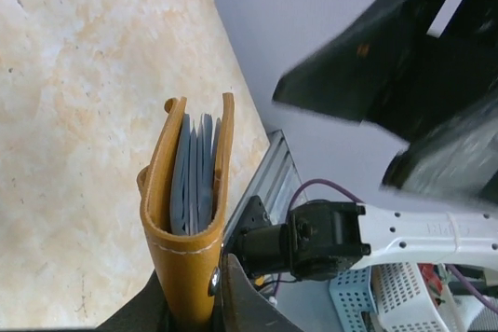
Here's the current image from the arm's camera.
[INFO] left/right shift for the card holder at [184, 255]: 0.3 centimetres to the left.
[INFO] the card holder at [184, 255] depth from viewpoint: 8.2 centimetres.
